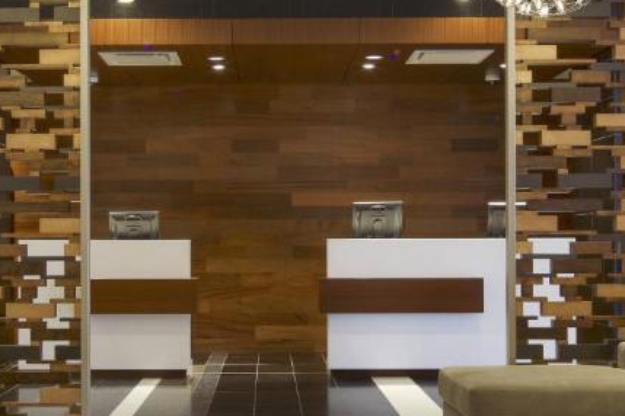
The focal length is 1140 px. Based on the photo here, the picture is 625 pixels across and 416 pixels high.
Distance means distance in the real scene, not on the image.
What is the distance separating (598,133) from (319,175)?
6100 mm

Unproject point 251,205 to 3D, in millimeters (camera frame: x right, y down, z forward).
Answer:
(-678, -18, 12692)

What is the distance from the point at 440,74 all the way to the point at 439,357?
10.7ft

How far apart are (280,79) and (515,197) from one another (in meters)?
6.02

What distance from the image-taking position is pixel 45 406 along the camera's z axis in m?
6.52

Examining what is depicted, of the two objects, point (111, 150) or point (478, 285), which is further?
point (111, 150)

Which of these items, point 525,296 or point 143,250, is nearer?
point 525,296

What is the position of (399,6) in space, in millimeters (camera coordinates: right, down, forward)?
(796, -1825, 10577)

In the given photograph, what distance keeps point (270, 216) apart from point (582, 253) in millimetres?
6258

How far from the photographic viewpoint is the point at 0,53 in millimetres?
6696

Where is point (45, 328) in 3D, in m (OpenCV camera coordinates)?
(-1.55, 0.70, 6.60)

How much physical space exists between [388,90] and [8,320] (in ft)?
22.6

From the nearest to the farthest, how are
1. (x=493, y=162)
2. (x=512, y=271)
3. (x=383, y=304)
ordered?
(x=512, y=271)
(x=383, y=304)
(x=493, y=162)

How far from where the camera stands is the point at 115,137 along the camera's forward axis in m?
12.7

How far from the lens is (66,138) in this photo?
6640 mm

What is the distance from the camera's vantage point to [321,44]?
10.5 meters

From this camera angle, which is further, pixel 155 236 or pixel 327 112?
pixel 327 112

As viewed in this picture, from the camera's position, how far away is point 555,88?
22.5 feet

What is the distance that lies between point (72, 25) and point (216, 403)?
126 inches

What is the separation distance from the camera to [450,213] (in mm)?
12624

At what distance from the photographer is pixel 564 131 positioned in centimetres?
685

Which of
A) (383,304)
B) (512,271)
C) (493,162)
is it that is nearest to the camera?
(512,271)

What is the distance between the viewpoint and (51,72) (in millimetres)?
6676
